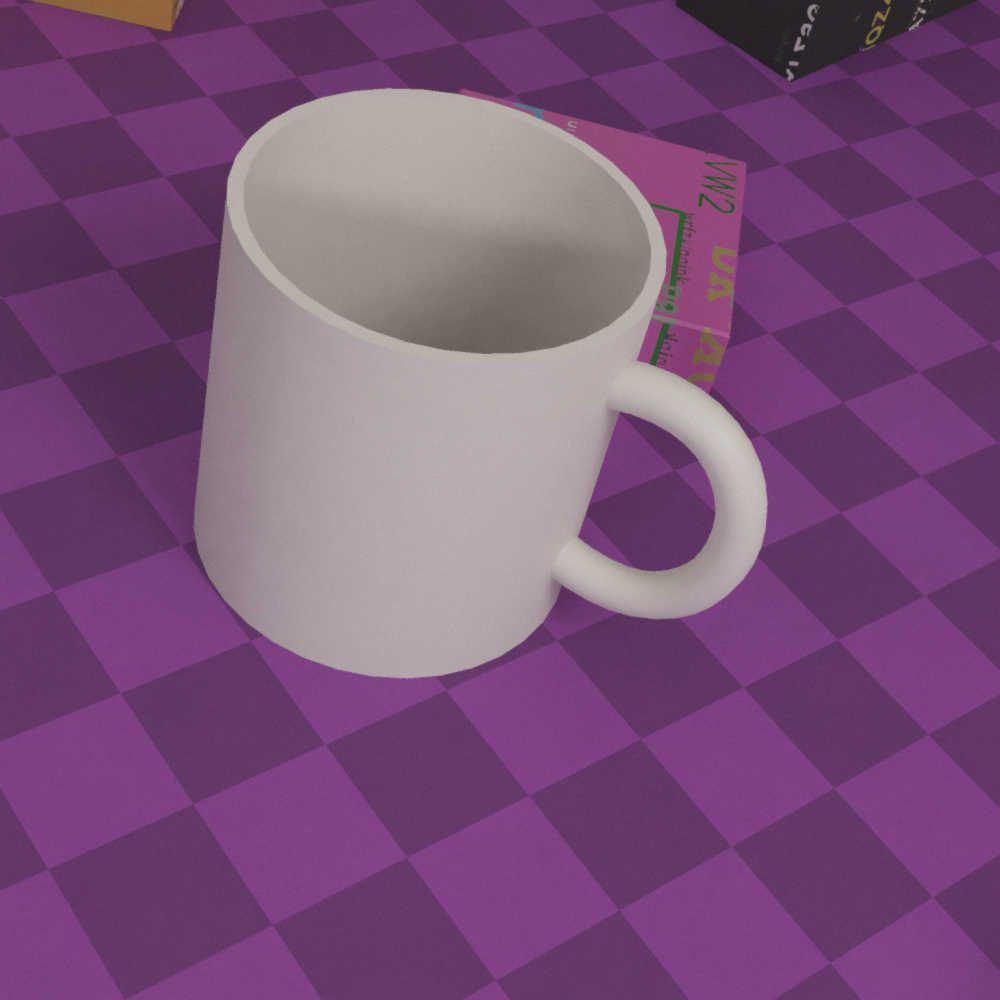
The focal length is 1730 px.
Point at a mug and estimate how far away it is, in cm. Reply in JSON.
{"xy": [424, 450], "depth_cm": 31.1}
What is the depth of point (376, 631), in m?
0.347
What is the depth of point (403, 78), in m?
0.516
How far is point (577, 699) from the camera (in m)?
0.363
